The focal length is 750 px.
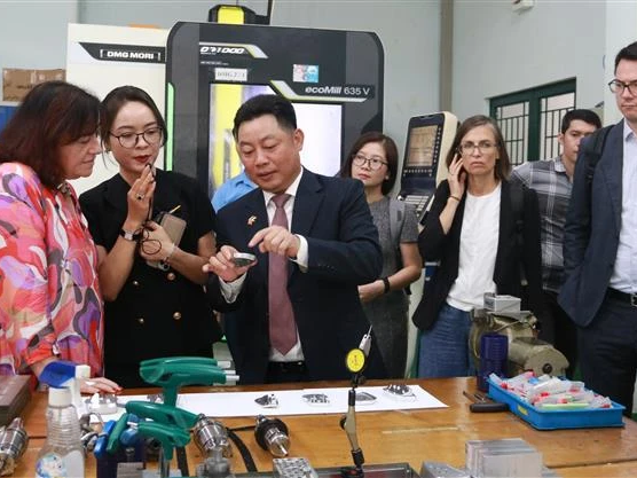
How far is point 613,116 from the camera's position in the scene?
379 cm

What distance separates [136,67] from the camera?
345 centimetres

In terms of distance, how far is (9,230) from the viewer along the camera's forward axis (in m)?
1.73

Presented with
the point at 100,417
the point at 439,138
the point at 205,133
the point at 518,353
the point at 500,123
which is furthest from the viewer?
the point at 500,123

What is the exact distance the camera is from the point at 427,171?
4.15 m

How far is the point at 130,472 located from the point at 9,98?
5.23 m

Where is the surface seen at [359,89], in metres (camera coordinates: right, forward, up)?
(0.19, 3.53, 0.70)

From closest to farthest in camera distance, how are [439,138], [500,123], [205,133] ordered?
[205,133] < [439,138] < [500,123]

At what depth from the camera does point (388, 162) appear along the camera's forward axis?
3208 millimetres

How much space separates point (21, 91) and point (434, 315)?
14.3 feet

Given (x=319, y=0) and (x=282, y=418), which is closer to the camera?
(x=282, y=418)

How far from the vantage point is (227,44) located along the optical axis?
3415 mm

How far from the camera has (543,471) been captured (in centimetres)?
127

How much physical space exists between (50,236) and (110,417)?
481 mm

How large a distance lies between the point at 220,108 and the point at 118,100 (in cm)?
129

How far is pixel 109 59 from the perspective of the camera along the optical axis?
341 centimetres

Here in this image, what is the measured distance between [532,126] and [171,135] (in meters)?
3.21

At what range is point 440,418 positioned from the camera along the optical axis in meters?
1.70

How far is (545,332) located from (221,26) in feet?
6.35

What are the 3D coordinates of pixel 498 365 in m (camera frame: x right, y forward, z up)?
(0.46, 1.92, -0.32)

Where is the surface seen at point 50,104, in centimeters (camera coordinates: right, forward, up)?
(-66, 187, 33)

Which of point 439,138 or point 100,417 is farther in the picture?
point 439,138
